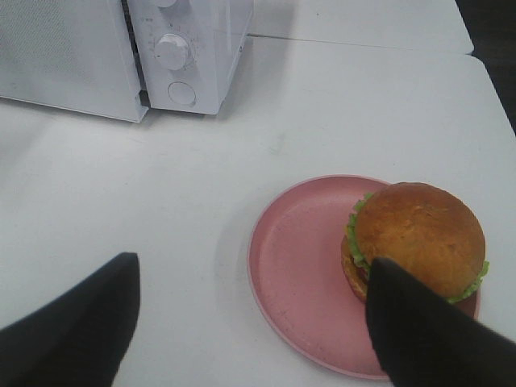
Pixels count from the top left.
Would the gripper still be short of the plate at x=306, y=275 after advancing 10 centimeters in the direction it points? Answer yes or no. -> yes
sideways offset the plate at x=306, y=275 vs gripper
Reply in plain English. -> Roughly 5.1 centimeters to the right for the plate at x=306, y=275.
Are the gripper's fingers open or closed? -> Open, with a wide gap.
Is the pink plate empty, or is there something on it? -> The pink plate has a burger on it.
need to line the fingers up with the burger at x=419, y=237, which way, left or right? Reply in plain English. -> The burger at x=419, y=237? right.
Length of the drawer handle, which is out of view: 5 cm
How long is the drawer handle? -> The drawer handle is 5 cm long.
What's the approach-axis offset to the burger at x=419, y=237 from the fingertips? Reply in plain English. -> 17.3 centimeters.
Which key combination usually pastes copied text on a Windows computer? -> Ctrl+V
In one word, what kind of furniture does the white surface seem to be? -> Table
